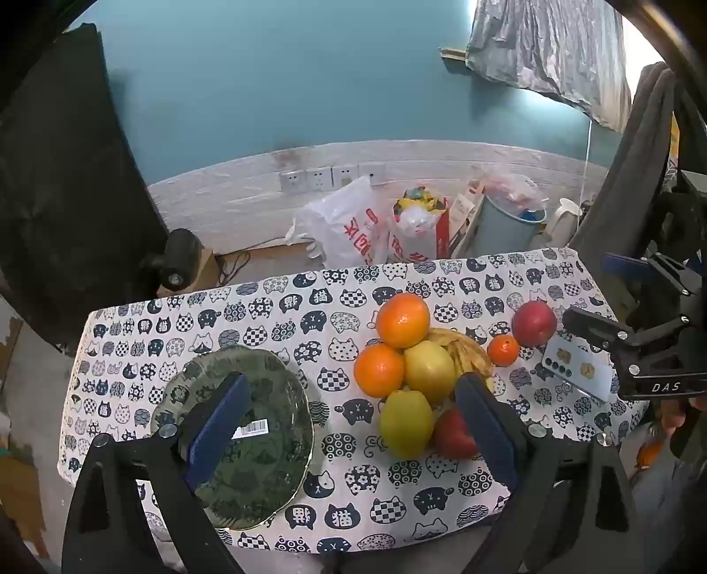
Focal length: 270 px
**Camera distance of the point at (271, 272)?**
Depth: 98.4 centimetres.

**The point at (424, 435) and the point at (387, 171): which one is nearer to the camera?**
That would be the point at (424, 435).

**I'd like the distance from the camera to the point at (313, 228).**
Depth: 79.2 centimetres.

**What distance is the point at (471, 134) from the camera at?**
That's 71.8 centimetres.

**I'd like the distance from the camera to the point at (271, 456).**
Maybe 28.7 centimetres.

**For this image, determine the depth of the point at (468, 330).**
Somewhere near 39.7 centimetres.

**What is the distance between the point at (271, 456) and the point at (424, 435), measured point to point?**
Looks like 18.8 centimetres.

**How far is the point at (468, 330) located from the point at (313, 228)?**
Around 55.8 centimetres.

